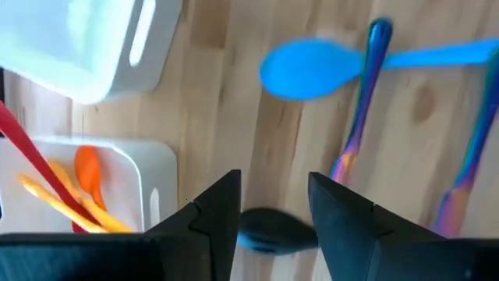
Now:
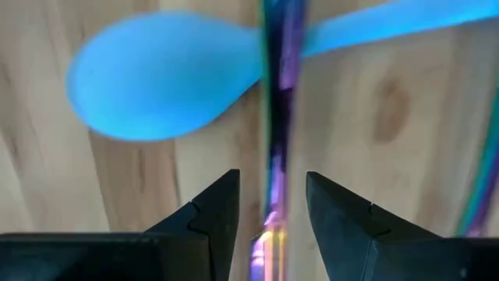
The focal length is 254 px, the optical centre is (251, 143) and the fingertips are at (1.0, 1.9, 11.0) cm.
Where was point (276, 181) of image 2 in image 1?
[356, 133]
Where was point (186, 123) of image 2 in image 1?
[310, 93]
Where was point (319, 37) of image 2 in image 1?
[392, 60]
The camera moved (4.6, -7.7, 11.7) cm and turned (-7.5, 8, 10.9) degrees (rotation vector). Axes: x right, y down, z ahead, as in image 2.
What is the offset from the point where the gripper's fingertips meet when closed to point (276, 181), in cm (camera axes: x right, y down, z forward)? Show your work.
In image 1: (356, 133)
Lens distortion: small
With the camera's turn undone = (356, 133) rotated by (7.5, -8, -10.9) degrees = (311, 85)
Disparity in y = 85 - 181 = -96 px
Pixels from centre = 85 - 143 = -58 px
Depth = (focal length * move down - pixels from centre * move ahead) / disparity = (254 * (-7.7) - (-58) * 11.7) / (-96) = (-1955.8 - (-678.6)) / (-96) = -1277.2 / (-96) = 13.3 cm
Right of the camera = (x - centre x) * depth / focal length = (276 - 251) * 13.3 / 254 = 1.3 cm
Down from the camera = (y - centre y) * depth / focal length = (181 - 143) * 13.3 / 254 = 2.0 cm
Offset = (right, down, depth) - fingertips = (1.3, 2.0, 13.3) - (1.0, 1.9, 11.0) = (0.3, 0.1, 2.3) cm
Would closing now pinch that exact spot? no
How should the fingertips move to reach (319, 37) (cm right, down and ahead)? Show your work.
In image 1: (392, 60)
Lens distortion: small
With the camera's turn undone = (392, 60) rotated by (7.5, -8, -10.9) degrees = (335, 6)
Disparity in y = 6 - 37 = -31 px
Pixels from centre = 6 - 143 = -137 px
Depth = (focal length * move down - pixels from centre * move ahead) / disparity = (254 * (-7.7) - (-137) * 11.7) / (-31) = (-1955.8 - (-1602.9)) / (-31) = -352.9 / (-31) = 11.4 cm
Right of the camera = (x - centre x) * depth / focal length = (319 - 251) * 11.4 / 254 = 3.1 cm
Down from the camera = (y - centre y) * depth / focal length = (37 - 143) * 11.4 / 254 = -4.8 cm
Offset = (right, down, depth) - fingertips = (3.1, -4.8, 11.4) - (1.0, 1.9, 11.0) = (2.1, -6.7, 0.4) cm
Would closing now pinch that exact spot? no
